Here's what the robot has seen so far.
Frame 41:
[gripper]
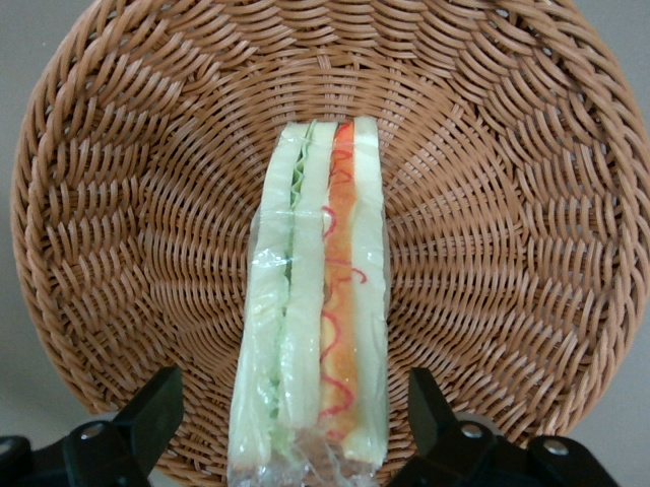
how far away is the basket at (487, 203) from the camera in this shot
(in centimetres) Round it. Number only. 21
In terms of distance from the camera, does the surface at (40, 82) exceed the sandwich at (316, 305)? Yes
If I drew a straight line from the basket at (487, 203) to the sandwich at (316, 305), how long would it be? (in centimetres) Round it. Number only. 13
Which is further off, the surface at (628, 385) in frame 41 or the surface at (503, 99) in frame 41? surface at (628, 385) in frame 41
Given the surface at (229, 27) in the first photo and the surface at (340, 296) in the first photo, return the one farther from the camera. surface at (229, 27) in the first photo
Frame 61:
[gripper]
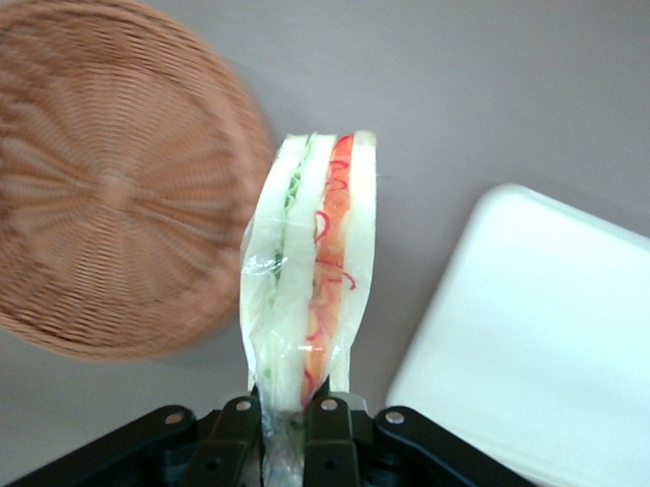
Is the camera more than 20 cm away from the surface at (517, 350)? Yes
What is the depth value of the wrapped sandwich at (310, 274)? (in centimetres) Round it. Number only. 13
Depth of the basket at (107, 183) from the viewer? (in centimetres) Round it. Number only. 35
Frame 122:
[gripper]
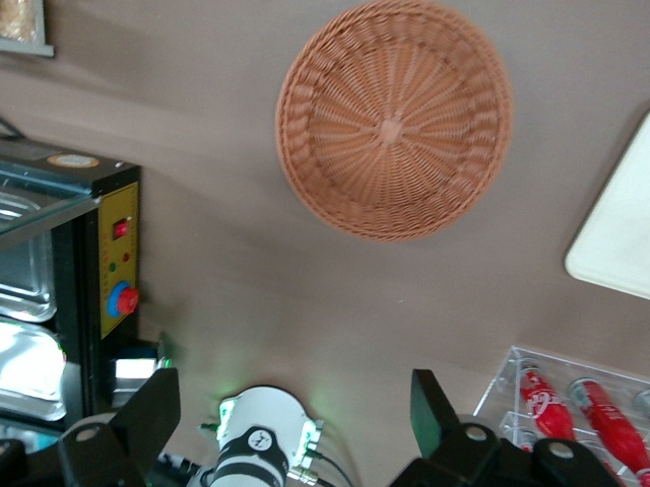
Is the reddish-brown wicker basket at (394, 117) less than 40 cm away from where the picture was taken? No
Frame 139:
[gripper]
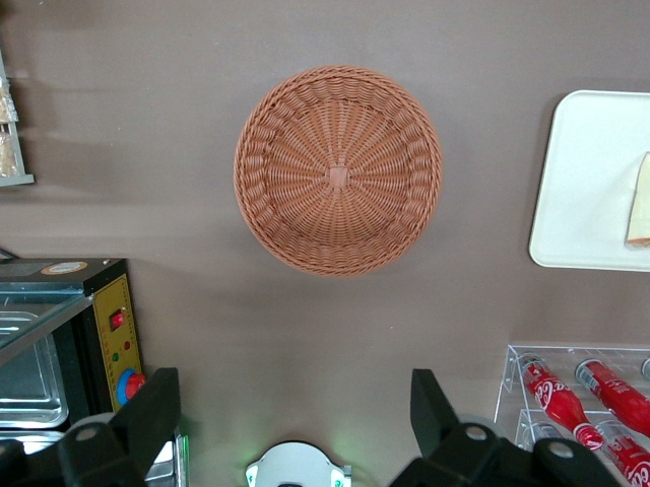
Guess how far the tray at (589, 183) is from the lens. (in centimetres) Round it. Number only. 60
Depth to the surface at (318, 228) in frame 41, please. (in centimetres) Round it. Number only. 15
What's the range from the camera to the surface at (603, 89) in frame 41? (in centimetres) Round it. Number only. 15
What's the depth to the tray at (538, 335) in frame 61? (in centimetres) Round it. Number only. 39
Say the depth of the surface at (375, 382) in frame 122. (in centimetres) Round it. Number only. 72
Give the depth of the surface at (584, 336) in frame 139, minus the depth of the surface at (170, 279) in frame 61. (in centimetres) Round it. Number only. 30
